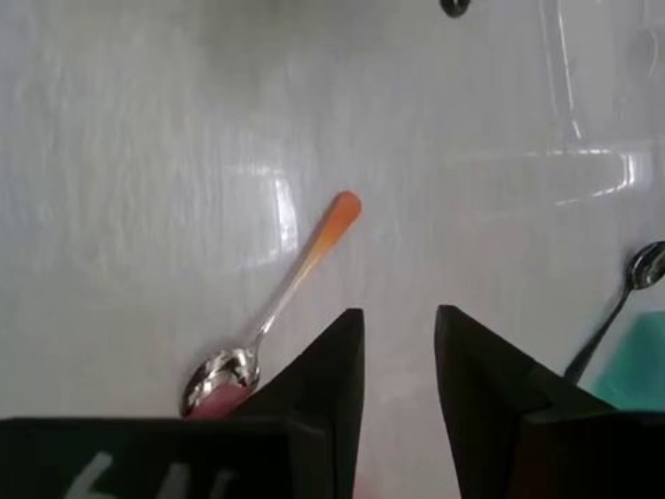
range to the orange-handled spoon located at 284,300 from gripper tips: 17.3 cm
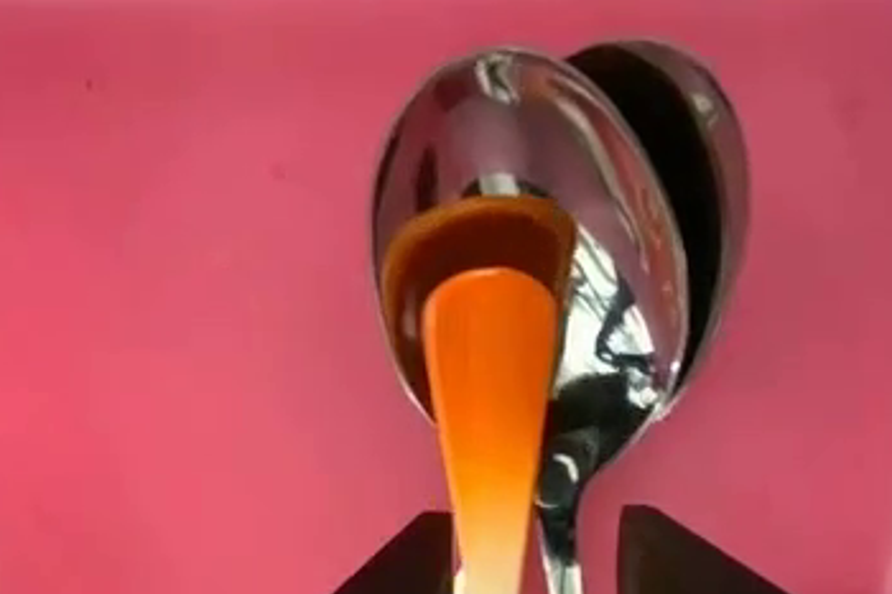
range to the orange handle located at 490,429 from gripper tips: 2.2 cm
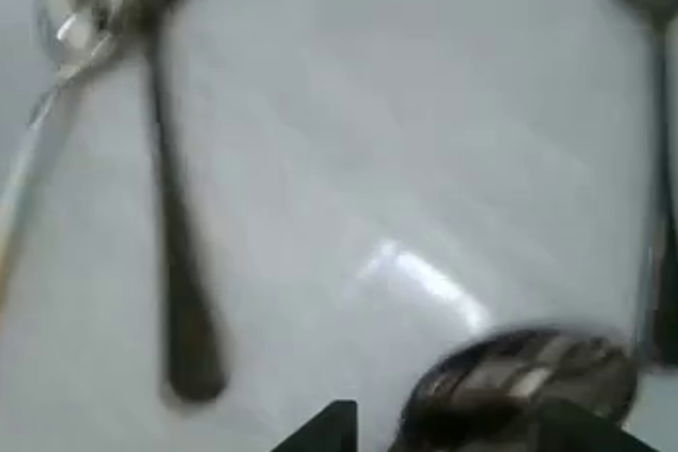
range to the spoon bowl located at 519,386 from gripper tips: 5.9 cm
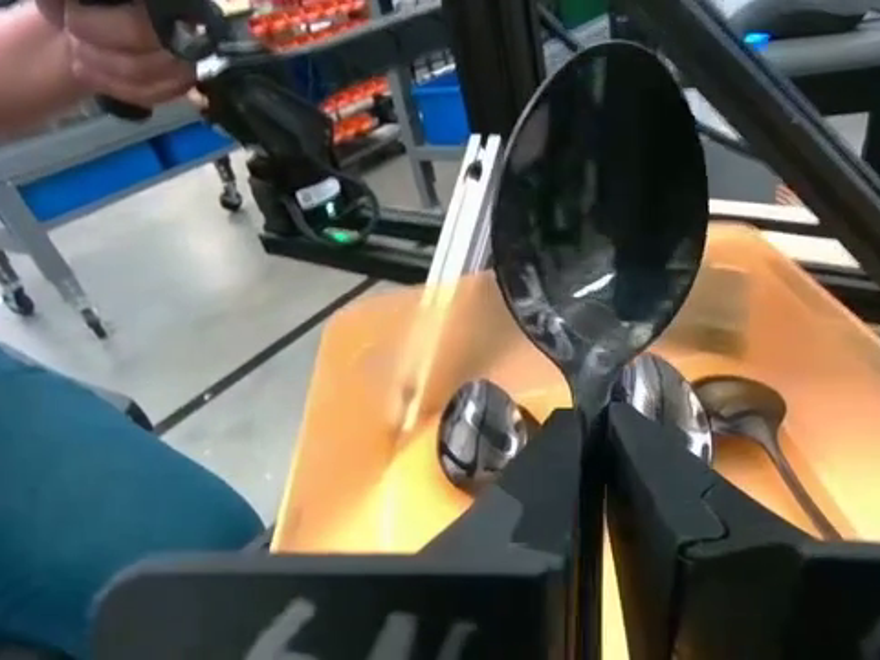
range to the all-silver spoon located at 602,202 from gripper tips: 4.4 cm
